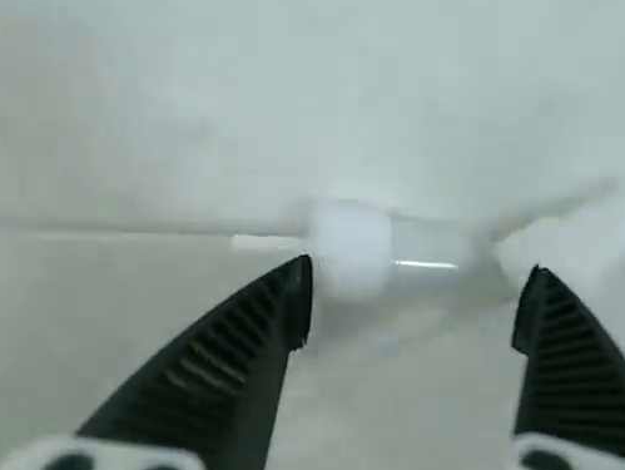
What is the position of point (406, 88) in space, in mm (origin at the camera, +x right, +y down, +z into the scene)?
(22, -34, 129)

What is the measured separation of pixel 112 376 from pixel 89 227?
49 mm

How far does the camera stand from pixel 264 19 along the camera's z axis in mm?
121

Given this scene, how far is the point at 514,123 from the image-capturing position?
0.13 metres

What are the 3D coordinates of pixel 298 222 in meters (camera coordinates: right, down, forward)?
(-0.004, -0.003, 0.146)

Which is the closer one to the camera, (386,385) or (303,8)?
(303,8)

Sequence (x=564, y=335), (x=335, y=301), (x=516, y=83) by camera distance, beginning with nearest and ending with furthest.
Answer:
1. (x=564, y=335)
2. (x=516, y=83)
3. (x=335, y=301)

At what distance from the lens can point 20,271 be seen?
5.98 inches

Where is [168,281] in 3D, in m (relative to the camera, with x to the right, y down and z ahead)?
(-0.038, 0.012, 0.154)

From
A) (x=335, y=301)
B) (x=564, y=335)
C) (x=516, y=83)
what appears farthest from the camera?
(x=335, y=301)

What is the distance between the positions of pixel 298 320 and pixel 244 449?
0.04 m

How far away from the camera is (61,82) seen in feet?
0.41

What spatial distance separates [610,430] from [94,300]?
0.417 feet

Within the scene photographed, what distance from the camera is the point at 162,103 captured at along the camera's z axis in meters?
0.13

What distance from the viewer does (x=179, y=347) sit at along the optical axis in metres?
0.10

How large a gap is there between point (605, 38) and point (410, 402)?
118 millimetres

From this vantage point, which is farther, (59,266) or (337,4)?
(59,266)

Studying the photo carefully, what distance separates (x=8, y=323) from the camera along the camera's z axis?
0.16 m

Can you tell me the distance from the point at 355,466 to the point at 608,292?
0.10 meters

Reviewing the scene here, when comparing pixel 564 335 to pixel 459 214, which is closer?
pixel 564 335

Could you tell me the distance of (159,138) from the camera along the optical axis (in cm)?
13.2

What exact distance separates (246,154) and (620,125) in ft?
0.30

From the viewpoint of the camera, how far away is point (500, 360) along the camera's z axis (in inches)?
6.77
